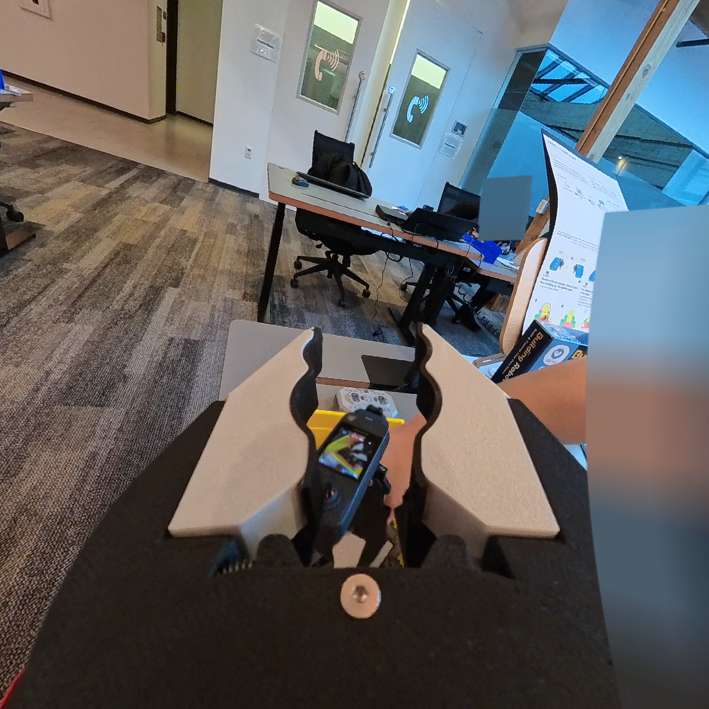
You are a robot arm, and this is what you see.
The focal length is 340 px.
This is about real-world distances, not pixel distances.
The distance of the point at x=411, y=302 from the point at x=101, y=672 is about 2.48 metres.
Of the dark box at pixel x=531, y=353 and the office chair at pixel x=334, y=257, the lower depth value goes to the dark box.
The camera is separated from the desk at pixel x=338, y=204 by 1.77 metres.
In this image, the depth of the point at x=91, y=222 is roughly 2.42 metres.
